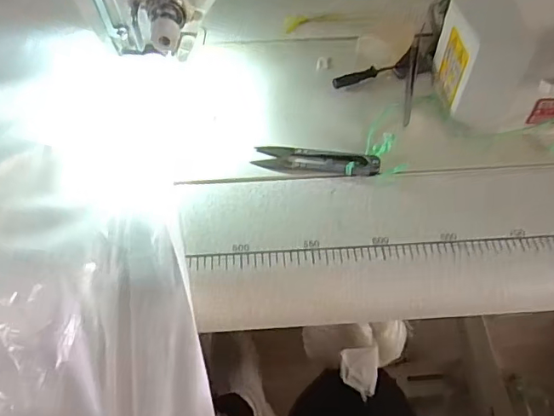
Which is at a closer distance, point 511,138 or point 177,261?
point 177,261

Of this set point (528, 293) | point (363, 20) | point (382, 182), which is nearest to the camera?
point (528, 293)

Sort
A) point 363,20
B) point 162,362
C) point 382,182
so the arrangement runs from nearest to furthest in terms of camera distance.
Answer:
point 162,362, point 382,182, point 363,20

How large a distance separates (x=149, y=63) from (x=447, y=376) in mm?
736

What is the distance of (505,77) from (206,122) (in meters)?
0.238

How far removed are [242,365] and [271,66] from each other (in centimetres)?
52.8

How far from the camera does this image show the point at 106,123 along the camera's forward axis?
16.44 inches

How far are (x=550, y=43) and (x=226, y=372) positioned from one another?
25.73 inches

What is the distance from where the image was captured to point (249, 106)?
0.445m

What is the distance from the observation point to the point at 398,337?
50.7cm

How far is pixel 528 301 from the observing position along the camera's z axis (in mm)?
347

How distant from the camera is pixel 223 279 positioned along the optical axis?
344mm

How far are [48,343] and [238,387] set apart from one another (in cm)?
53.8

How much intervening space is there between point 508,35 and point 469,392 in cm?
67.8

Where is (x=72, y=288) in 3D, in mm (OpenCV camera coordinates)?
(-133, 52, 330)

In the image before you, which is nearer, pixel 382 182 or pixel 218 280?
pixel 218 280

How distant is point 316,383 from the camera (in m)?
0.594

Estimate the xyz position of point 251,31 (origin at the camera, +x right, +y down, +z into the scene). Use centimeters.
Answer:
(-2.5, -17.5, 50.3)

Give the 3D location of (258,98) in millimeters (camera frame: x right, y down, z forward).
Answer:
(-17, -97, 452)

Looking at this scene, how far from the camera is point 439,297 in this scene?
35.0 centimetres

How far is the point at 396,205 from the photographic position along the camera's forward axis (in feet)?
1.246

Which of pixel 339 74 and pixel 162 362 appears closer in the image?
pixel 162 362

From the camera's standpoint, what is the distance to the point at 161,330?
12.69 inches
